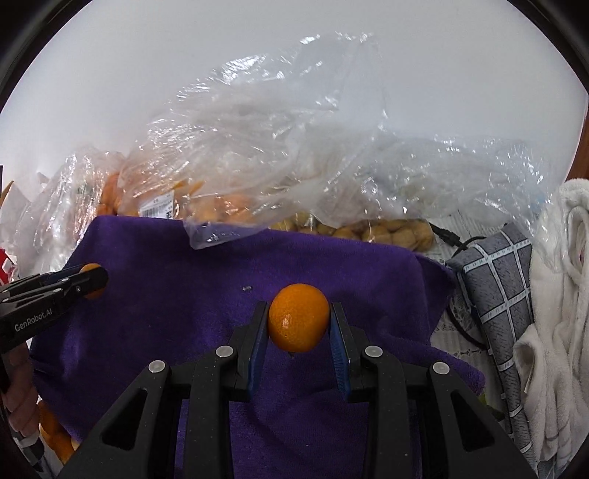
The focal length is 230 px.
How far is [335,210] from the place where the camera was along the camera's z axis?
0.15 m

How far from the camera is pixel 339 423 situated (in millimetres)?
104

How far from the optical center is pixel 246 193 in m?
0.17

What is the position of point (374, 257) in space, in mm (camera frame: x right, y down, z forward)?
(53, 5, 154)

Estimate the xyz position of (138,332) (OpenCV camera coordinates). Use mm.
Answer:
(-130, 66, 141)

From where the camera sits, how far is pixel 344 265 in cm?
15.9

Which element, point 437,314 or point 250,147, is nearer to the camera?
point 437,314

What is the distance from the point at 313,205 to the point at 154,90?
24.4 centimetres

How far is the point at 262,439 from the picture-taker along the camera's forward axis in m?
0.10

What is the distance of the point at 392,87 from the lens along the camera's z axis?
14.1cm

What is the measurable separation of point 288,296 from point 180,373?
2.42 inches

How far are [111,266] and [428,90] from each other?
0.36m

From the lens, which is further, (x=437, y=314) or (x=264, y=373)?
(x=437, y=314)

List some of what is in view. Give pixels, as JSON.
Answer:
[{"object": "grey checked cloth", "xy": [497, 287]}, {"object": "black cable", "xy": [453, 240]}]

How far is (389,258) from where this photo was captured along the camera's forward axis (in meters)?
0.15

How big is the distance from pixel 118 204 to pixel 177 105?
0.13 meters

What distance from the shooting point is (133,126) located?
0.21 m

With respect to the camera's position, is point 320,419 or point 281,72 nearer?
point 320,419
